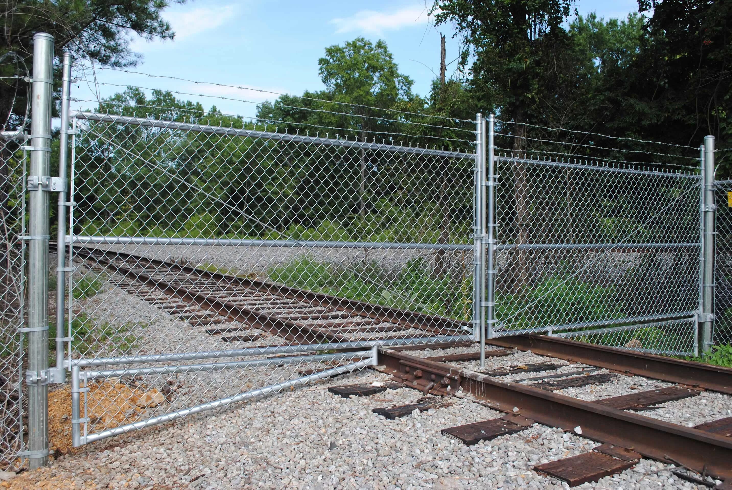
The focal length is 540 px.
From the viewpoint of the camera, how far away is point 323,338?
6.50 meters

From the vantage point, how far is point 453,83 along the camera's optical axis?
14.4 meters

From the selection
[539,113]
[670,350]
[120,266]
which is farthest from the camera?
[120,266]

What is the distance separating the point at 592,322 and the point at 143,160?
5125 millimetres

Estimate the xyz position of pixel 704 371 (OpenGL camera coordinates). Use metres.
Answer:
(3.07, -1.15, -4.89)

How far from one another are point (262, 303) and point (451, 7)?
9.93 m

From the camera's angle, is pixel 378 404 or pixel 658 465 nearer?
pixel 658 465

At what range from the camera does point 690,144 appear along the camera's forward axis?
482 inches

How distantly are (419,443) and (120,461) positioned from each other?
6.09 feet

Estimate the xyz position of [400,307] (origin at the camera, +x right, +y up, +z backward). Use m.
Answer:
(0.58, -1.04, -8.95)

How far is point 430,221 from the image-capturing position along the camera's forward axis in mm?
9391

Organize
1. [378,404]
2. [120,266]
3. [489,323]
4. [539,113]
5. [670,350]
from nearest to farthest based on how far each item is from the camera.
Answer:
1. [378,404]
2. [489,323]
3. [670,350]
4. [539,113]
5. [120,266]

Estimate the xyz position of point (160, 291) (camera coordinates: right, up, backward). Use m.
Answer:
(-4.64, -1.06, -12.16)

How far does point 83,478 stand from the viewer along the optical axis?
310cm

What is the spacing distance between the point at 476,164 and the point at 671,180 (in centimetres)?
393

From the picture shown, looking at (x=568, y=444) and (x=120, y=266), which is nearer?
(x=568, y=444)

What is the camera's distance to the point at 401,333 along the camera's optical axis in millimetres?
6895

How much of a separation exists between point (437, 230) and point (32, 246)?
22.3 ft

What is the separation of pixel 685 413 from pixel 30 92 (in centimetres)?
519

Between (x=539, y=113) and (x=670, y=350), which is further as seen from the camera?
(x=539, y=113)

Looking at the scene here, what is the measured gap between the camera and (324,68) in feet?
156

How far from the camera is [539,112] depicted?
1445 cm

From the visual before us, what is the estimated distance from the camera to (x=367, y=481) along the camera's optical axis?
2.95m
